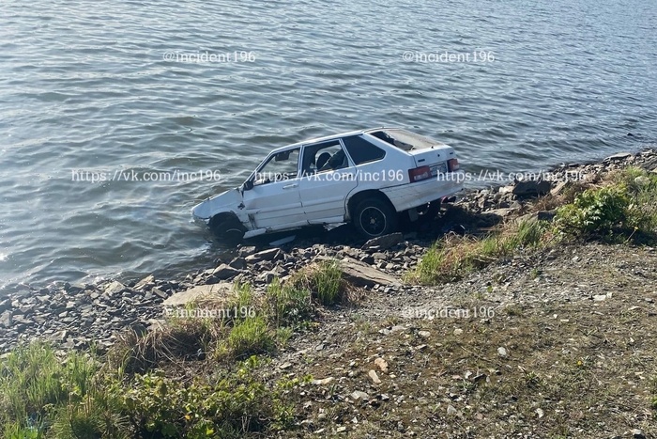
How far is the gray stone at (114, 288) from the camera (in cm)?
1081.2
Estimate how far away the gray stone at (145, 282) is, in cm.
1135.2
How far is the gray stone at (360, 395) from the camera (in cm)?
597.7
